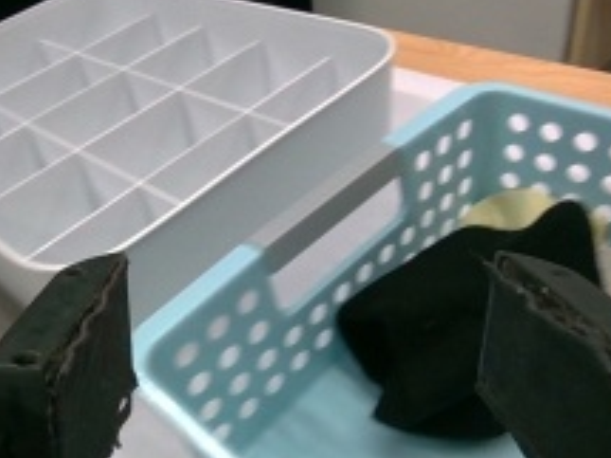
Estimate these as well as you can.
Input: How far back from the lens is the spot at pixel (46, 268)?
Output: 23.4 centimetres
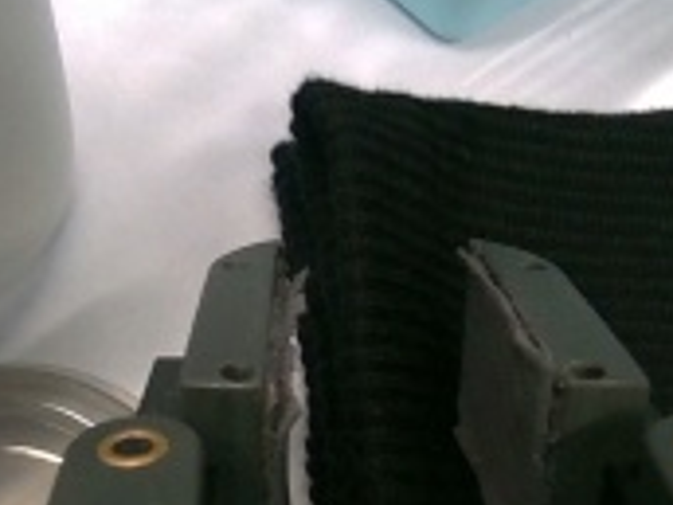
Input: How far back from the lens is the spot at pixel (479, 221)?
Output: 12.2 centimetres
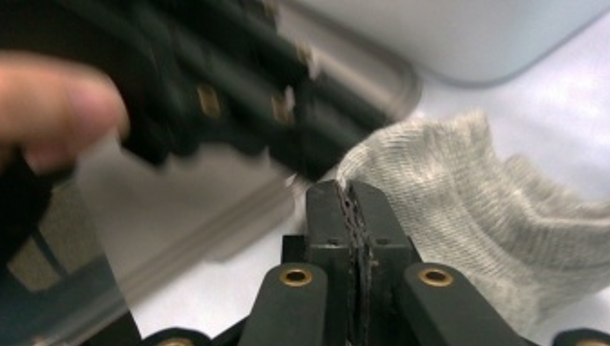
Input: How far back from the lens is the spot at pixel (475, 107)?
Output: 18.8 centimetres
